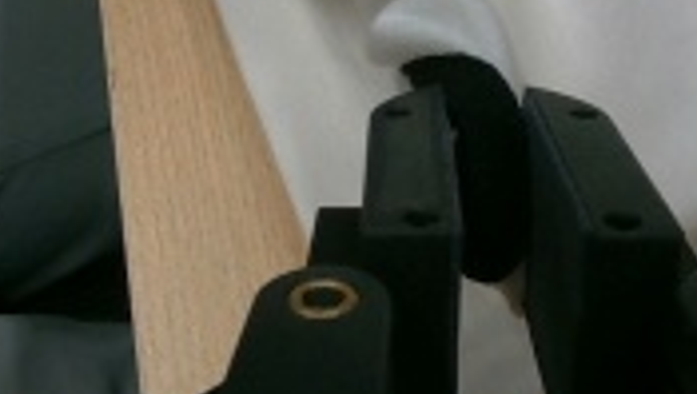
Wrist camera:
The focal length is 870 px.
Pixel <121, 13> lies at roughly 16.6 centimetres from the camera.
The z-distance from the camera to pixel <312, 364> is 6.3 centimetres.
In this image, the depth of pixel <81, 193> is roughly 36.3 centimetres.
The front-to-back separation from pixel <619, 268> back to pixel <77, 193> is 29.1 centimetres.
